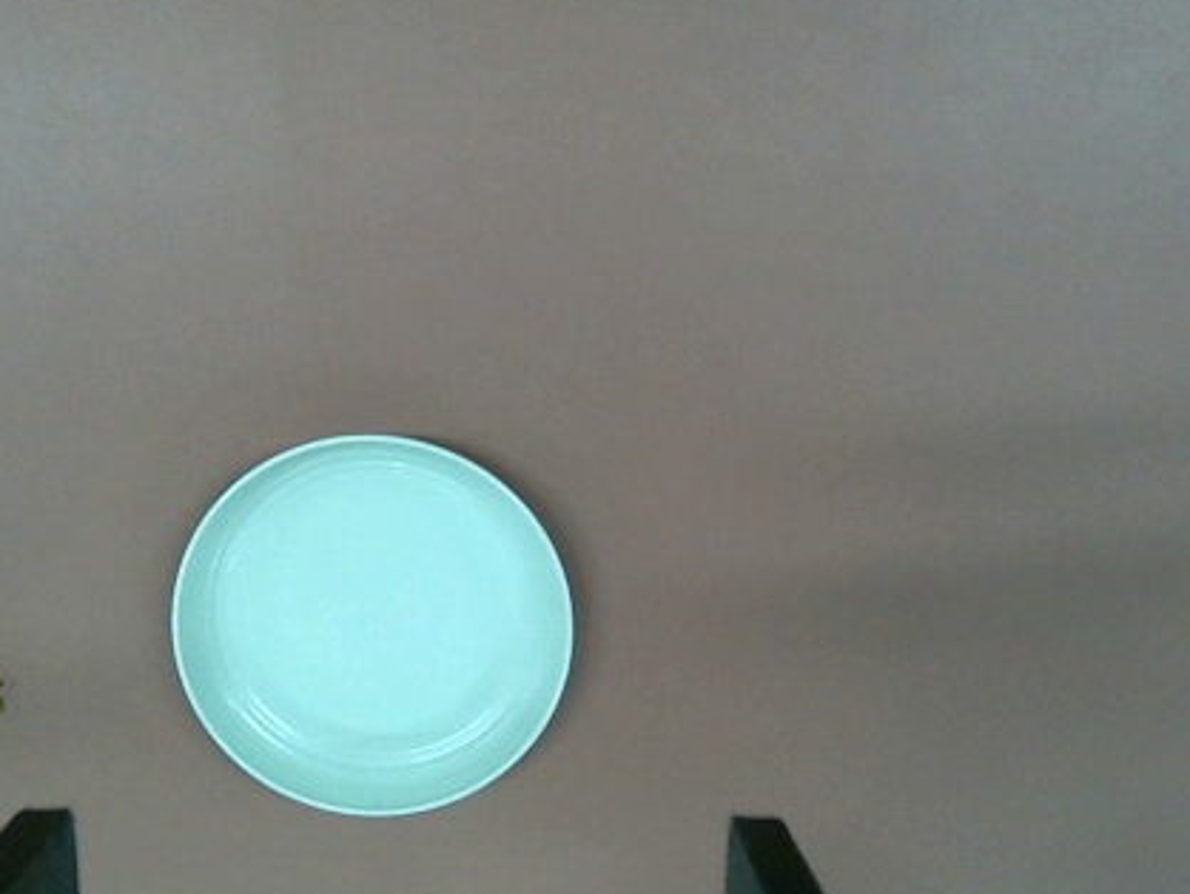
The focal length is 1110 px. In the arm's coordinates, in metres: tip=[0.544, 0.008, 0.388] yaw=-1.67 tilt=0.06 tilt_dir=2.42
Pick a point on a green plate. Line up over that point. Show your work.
Green plate: pixel (374, 622)
Going straight down, the gripper lands at: (483, 431)
Gap right in the image: about -0.057 m
Gap up in the image: about -0.098 m
Image right, in the arm's axes = (cos(yaw), sin(yaw)) = (cos(-1.67), sin(-1.67)) = (-0.099, -0.995)
Image up, in the arm's axes = (-sin(yaw), cos(yaw)) = (0.995, -0.099)
Move = gap right * image right + gap up * image up = -0.057 * (-0.099, -0.995) + (-0.098) * (0.995, -0.099) = (-0.092, 0.066) m
Goal = tip + move = (0.544, 0.008) + (-0.092, 0.066) = (0.452, 0.074) m
Length of the move = sqrt((-0.092)^2 + 0.066^2) = 0.113 m
Lined up already (within 0.02 m)? 0.113 >= 0.02, so no
